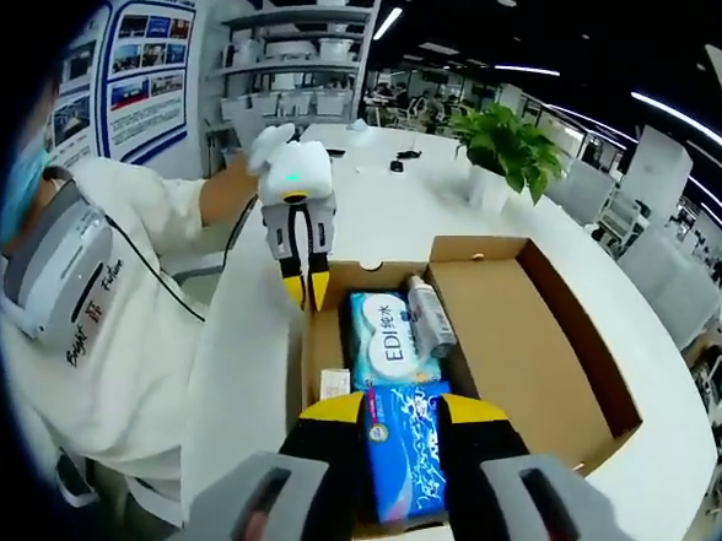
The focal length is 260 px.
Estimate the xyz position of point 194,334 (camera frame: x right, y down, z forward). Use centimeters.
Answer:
(-25.0, 9.0, 31.7)

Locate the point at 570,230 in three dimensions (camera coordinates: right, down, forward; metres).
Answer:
(0.798, -0.168, 0.748)

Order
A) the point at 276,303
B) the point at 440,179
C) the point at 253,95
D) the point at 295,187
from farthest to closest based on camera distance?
the point at 253,95
the point at 440,179
the point at 276,303
the point at 295,187

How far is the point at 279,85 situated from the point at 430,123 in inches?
129.32

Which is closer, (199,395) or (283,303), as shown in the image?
(199,395)

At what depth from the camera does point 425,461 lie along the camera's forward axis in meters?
0.172

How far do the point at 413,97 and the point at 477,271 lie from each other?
5.351 meters

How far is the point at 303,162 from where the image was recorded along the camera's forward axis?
216mm

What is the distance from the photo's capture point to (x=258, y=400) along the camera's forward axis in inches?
10.36

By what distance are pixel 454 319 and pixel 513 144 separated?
1.840ft

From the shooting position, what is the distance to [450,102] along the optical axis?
13.605 ft

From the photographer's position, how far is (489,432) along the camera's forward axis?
0.191 ft

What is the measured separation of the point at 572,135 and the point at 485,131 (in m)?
4.672

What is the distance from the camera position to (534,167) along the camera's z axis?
1.750ft

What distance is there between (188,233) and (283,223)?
272mm

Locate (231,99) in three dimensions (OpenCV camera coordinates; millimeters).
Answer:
(-1344, -1674, 1908)

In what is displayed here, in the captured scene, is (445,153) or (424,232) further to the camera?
(445,153)

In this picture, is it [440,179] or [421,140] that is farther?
[421,140]

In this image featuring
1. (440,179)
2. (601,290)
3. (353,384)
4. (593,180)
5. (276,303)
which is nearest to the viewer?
(353,384)

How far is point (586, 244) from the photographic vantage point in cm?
68.2

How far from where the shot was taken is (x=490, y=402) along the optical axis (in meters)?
0.185

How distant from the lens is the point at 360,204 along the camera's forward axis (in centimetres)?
64.1

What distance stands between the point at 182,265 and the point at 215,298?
0.264m
